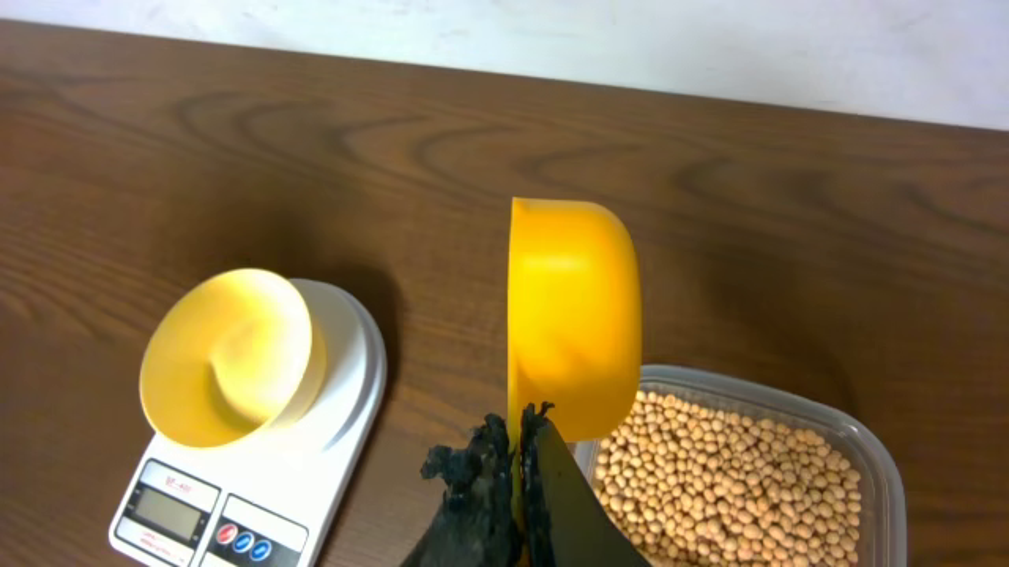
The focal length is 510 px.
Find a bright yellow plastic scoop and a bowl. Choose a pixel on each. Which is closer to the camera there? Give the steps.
Bright yellow plastic scoop: pixel (555, 273), depth ≈ 11.2 cm
Bowl: pixel (232, 367), depth ≈ 36.7 cm
Comparison: 11.2 < 36.7
Closer: bright yellow plastic scoop
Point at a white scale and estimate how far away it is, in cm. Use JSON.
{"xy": [226, 506], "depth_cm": 34.7}
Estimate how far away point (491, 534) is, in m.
0.063
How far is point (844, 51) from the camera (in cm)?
39.8
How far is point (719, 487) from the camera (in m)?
0.282
